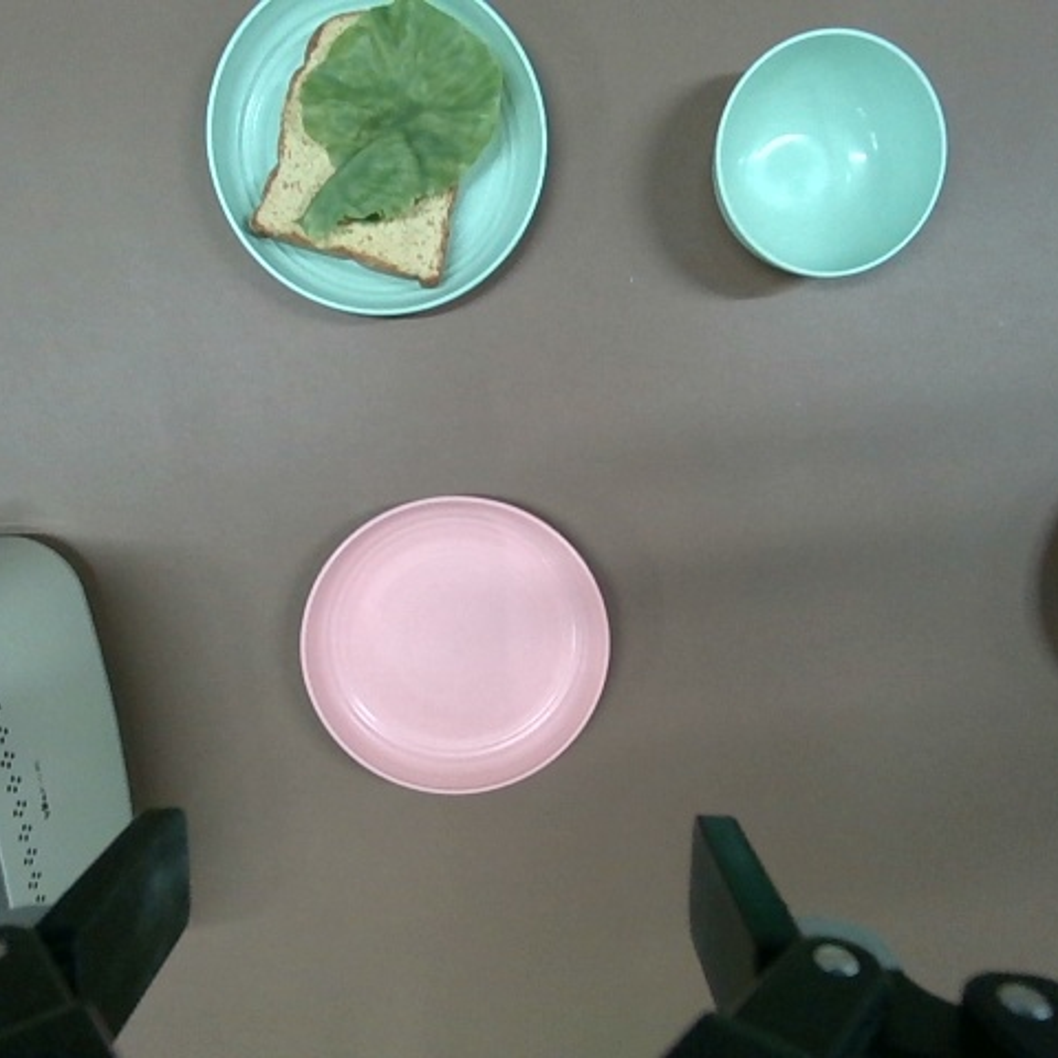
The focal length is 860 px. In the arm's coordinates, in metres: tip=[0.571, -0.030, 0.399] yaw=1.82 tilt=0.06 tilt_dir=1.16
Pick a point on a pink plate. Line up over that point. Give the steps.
Pink plate: at (457, 644)
Where the gripper would land: (452, 558)
Offset right in the picture ≈ 0.002 m
Offset up in the picture ≈ -0.057 m
Picture right, in the arm's axes = (cos(yaw), sin(yaw)) = (cos(1.82), sin(1.82)) = (-0.247, 0.969)
Picture up, in the arm's axes = (-sin(yaw), cos(yaw)) = (-0.969, -0.247)
Move = offset right × picture right + offset up × picture up = 0.002 × (-0.247, 0.969) + (-0.057) × (-0.969, -0.247) = (0.055, 0.016) m
Target = tip + move = (0.571, -0.030) + (0.055, 0.016) = (0.626, -0.014) m
Length of the move = √(0.055² + 0.016²) = 0.057 m
Lined up already (within 0.02 m)? 0.057 ≥ 0.02, so no
